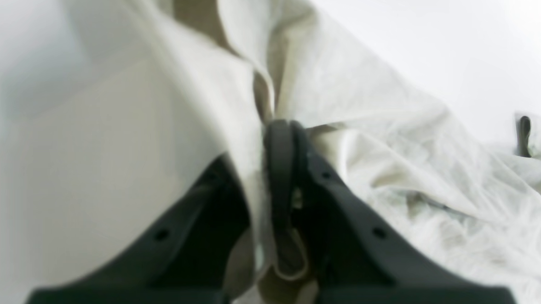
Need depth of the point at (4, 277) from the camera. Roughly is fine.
From where the picture was taken, the point at (4, 277) is about 86 mm away.
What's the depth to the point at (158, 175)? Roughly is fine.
The scene depth at the point at (158, 175) is 111 mm.
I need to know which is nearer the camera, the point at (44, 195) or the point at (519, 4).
Between the point at (519, 4) and the point at (44, 195), the nearer to the camera turns out to be the point at (44, 195).
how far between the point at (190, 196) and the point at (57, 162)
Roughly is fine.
The estimated distance from the point at (57, 162) to the point at (190, 196) is 62 mm.
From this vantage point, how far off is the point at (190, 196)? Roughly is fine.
Measured from the camera, the point at (190, 196) is 76 mm away.
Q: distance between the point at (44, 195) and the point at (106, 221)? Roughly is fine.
The segment joining the point at (44, 195) and the point at (106, 221) has a length of 23 mm.
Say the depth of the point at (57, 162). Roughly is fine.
The distance between the camera and the point at (57, 162) comes out to 97 mm.
